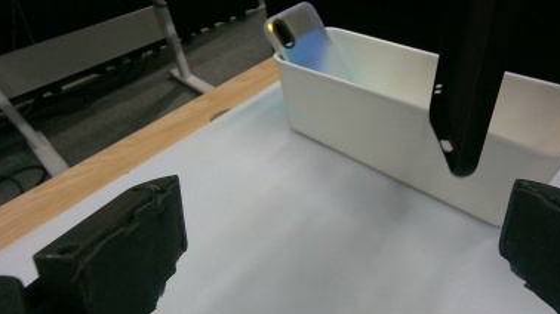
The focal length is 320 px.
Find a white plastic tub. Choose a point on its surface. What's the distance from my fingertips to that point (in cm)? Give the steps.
Where the fingertips would meet: at (342, 196), depth ≈ 11.2 cm
White plastic tub: at (384, 126), depth ≈ 28.9 cm
Ahead = object depth - fingertip depth = 28.9 - 11.2 = 17.7 cm
Right of the fingertips ≈ 5.5 cm
Down from the fingertips ≈ -5.3 cm
Distance = sqrt(ahead^2 + right^2 + down^2) = sqrt(17.7^2 + 5.5^2 + (-5.3)^2) = 19.3 cm
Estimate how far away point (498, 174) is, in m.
0.242
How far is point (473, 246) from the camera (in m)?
0.271
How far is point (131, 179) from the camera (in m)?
0.351
